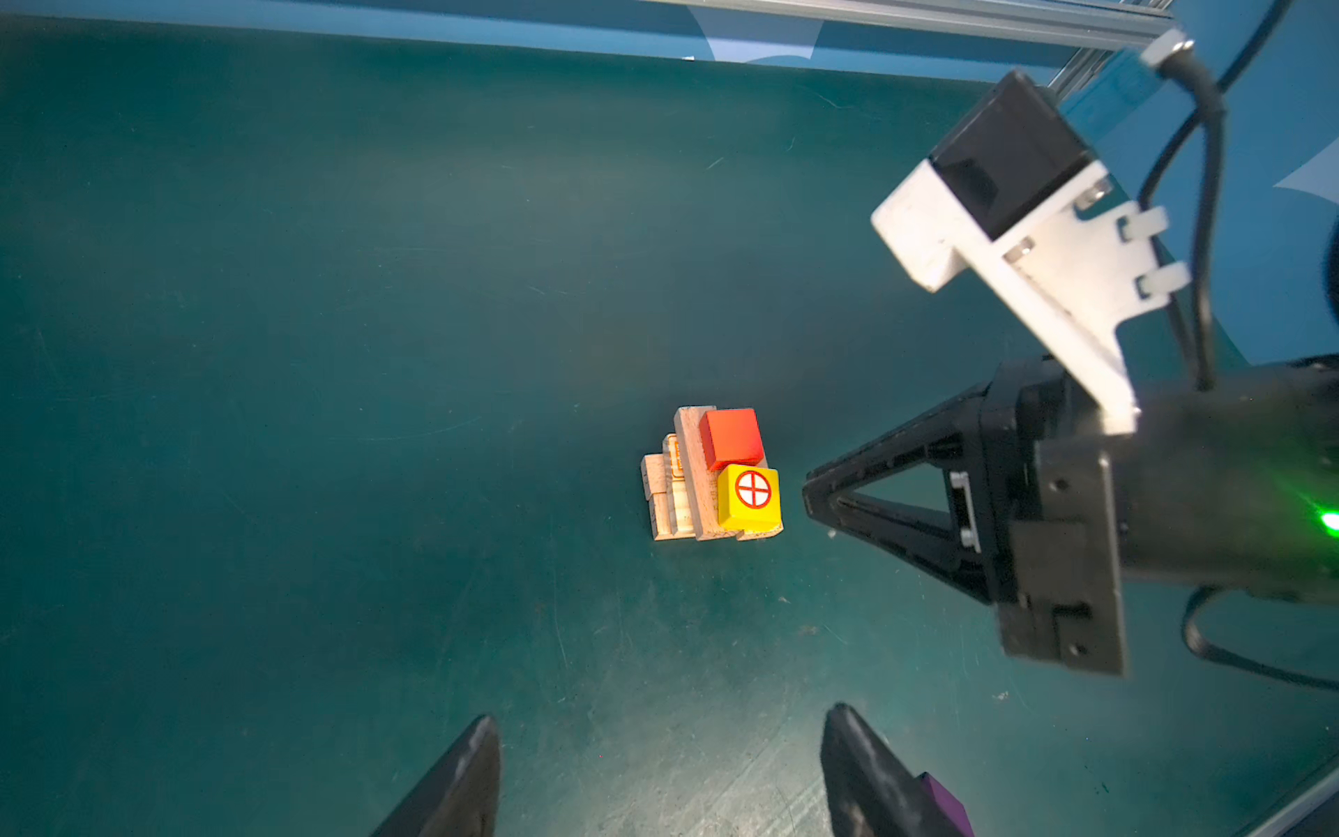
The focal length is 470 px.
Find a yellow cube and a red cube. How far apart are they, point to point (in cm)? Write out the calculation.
Yellow cube: pixel (746, 486), depth: about 25.1 cm
Red cube: pixel (732, 440), depth: about 26.2 cm
Gap in the image plane: about 2.4 cm
Depth gap = 26.2 - 25.1 = 1.1 cm
Total distance = sqrt(gap in the image plane^2 + depth gap^2) = sqrt(2.4^2 + 1.1^2) = 2.6 cm
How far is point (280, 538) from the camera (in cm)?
24.7
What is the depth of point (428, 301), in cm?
31.3
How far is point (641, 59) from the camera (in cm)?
45.6
